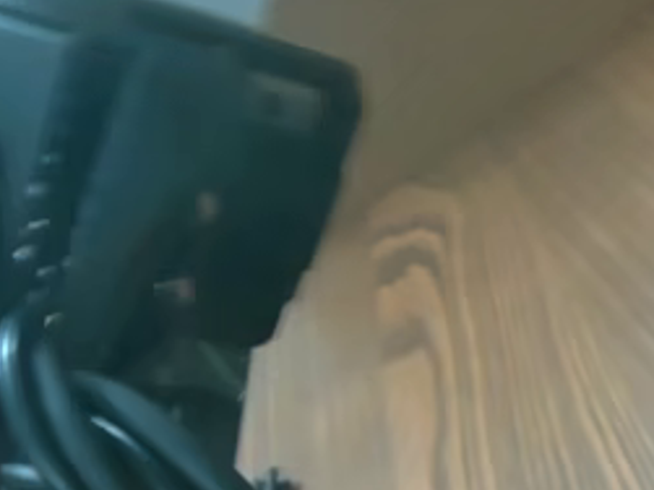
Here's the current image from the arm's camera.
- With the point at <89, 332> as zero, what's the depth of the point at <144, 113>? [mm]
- 20 millimeters
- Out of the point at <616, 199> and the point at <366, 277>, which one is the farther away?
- the point at <366, 277>
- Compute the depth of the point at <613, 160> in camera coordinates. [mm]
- 644 millimeters
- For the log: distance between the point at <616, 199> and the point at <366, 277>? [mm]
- 267 millimeters
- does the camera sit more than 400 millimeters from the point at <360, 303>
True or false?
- true
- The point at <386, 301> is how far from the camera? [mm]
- 721 millimeters
